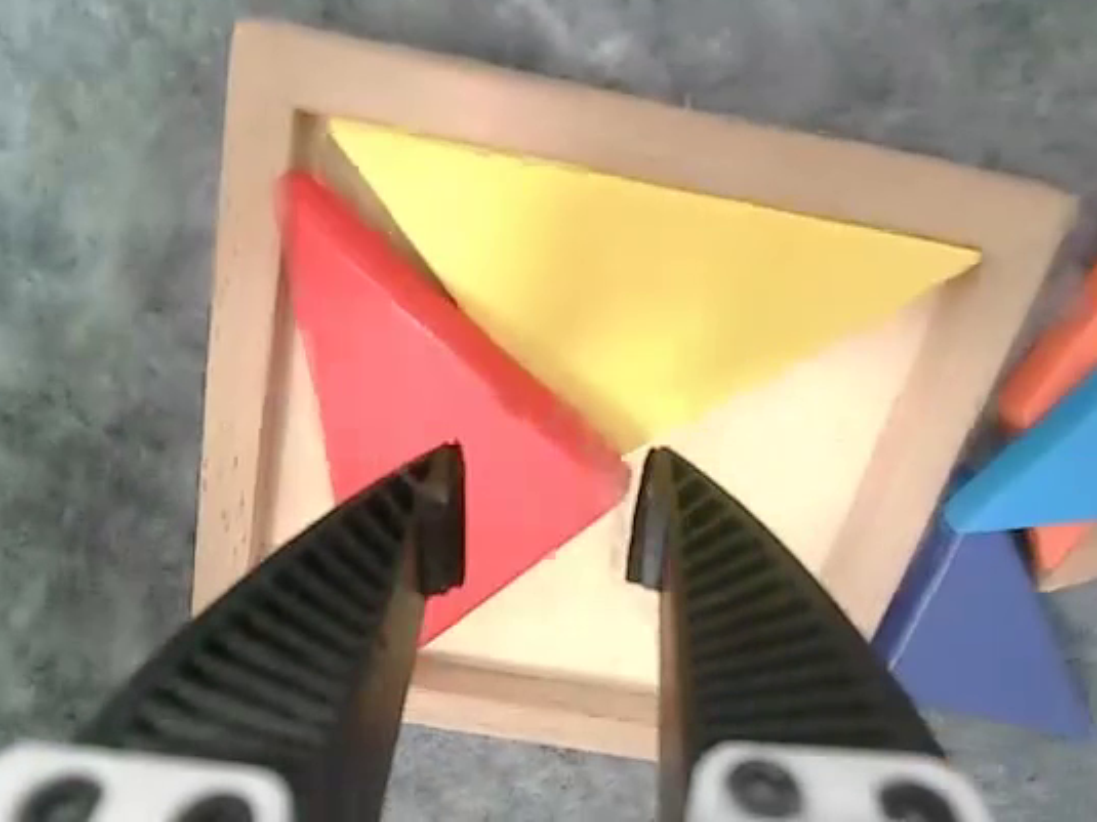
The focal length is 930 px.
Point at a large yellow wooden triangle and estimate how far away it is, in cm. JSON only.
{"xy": [626, 277], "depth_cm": 14.4}
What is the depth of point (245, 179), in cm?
14.1
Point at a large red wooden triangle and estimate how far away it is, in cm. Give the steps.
Location: (411, 402)
Opposite edges: (284, 229), (532, 566)
Span in the image = sqrt((532 - 284)^2 + (566 - 229)^2) = 418 px
Actual span ≈ 7.0 cm
Depth = focal length * actual span / span in the image = 930 * 7.0 / 418 = 15.6 cm
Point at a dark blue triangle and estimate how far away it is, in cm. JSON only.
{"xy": [985, 626], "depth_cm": 16.9}
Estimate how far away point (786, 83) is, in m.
0.138
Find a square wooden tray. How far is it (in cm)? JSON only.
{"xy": [253, 353], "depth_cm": 15.4}
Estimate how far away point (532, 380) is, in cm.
15.2
